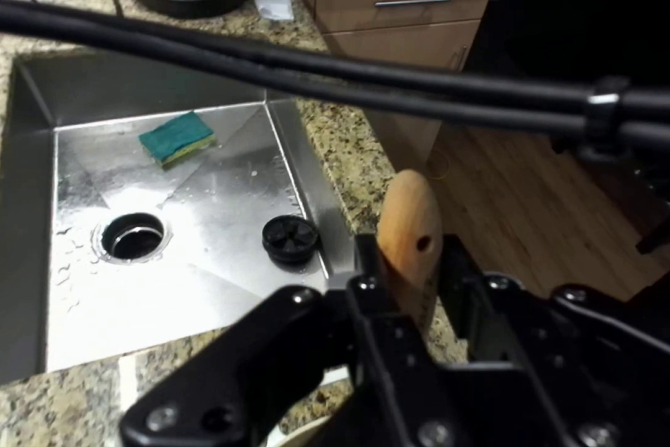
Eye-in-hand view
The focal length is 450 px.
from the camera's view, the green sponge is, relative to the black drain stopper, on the left.
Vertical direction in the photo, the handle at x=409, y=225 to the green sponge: up.
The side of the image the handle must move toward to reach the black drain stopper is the left.
